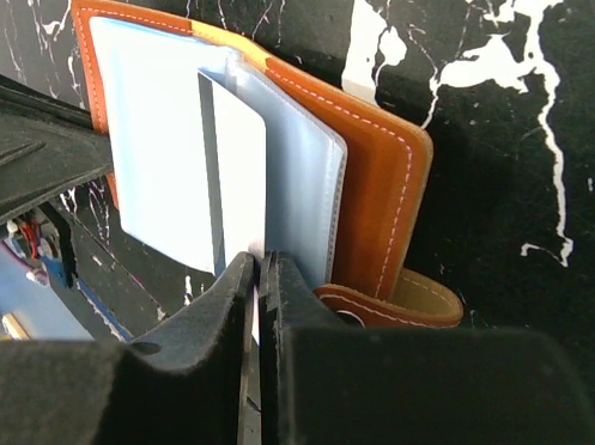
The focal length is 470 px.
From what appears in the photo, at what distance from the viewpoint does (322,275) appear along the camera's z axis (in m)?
0.141

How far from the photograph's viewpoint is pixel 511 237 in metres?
0.113

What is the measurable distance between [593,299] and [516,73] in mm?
53

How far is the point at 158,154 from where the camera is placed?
0.183 meters

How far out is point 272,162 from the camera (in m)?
0.142

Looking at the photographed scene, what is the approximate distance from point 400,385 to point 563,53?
0.086 meters

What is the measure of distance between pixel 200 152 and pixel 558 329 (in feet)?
0.404

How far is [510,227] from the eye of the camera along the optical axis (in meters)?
0.112

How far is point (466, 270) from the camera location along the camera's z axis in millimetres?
125

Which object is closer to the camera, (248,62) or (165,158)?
(248,62)

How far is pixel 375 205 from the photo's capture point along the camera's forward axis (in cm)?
12.9

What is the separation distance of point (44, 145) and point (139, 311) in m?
0.142

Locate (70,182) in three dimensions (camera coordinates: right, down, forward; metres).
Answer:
(-0.100, -0.018, 0.204)

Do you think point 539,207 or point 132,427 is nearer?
point 132,427

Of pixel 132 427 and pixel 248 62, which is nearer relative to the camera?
pixel 132 427

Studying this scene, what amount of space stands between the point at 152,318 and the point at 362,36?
23.1 centimetres

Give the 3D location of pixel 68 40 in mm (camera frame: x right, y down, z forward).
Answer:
(-114, -91, 226)

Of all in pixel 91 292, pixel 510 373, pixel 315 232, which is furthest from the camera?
pixel 91 292

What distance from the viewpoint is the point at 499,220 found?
0.113m

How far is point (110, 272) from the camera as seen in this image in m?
0.316

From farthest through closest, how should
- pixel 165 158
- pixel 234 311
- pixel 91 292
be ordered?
pixel 91 292, pixel 165 158, pixel 234 311

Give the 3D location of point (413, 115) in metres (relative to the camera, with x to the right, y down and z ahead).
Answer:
(0.029, -0.027, 0.117)

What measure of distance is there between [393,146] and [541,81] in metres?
0.035
